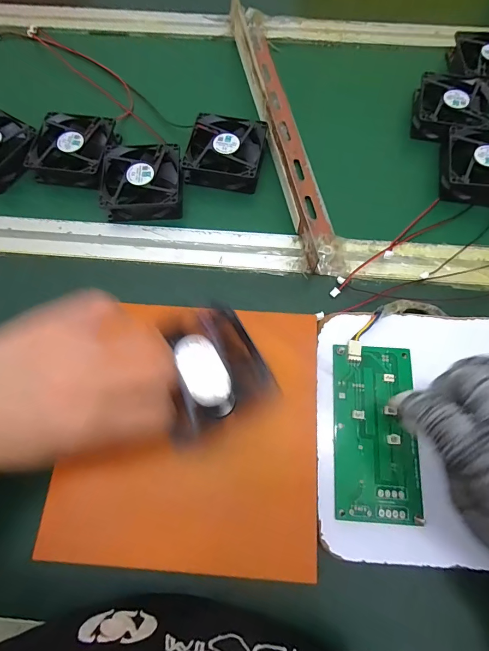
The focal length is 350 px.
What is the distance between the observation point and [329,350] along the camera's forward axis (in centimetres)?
30.5

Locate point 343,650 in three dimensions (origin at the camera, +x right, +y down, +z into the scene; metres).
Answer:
(0.070, 0.231, 0.251)

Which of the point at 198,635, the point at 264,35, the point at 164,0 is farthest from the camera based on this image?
the point at 164,0

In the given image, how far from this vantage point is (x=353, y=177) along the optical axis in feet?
1.743

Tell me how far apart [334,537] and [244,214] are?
13.01 inches

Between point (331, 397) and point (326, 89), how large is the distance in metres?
0.440

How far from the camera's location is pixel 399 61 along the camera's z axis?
466mm

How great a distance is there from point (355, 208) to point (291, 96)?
18.2 centimetres

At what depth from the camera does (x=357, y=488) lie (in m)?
0.269

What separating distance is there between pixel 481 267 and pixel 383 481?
23.2 cm

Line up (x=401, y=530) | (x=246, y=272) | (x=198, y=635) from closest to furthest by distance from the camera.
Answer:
1. (x=198, y=635)
2. (x=401, y=530)
3. (x=246, y=272)

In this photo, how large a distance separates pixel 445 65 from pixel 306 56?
0.585 ft

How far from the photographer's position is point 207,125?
387 millimetres

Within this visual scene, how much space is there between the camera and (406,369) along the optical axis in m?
0.297

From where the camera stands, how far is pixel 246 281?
35.1 centimetres

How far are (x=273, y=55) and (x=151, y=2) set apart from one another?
532mm

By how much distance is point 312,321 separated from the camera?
1.034 ft

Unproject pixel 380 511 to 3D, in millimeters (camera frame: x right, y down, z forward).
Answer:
(102, 139, 264)

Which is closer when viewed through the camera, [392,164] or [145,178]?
[145,178]

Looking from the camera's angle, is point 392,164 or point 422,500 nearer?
point 422,500

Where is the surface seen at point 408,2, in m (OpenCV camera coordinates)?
(0.273, -0.537, 0.588)

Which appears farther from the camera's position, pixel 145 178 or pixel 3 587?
pixel 145 178

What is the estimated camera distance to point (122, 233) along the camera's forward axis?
366 millimetres
